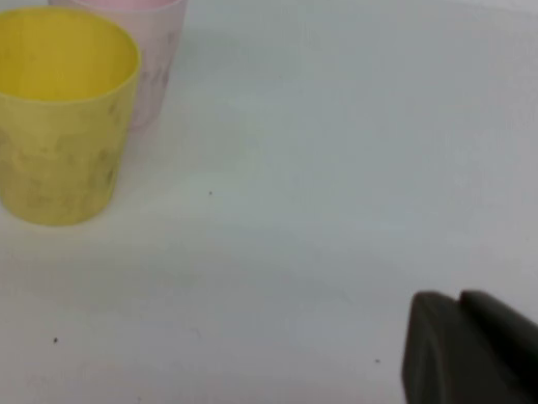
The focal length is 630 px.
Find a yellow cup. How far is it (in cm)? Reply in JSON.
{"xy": [52, 111], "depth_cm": 24.7}
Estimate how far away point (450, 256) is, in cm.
33.2
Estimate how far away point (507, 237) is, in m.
0.349
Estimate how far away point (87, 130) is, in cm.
26.1
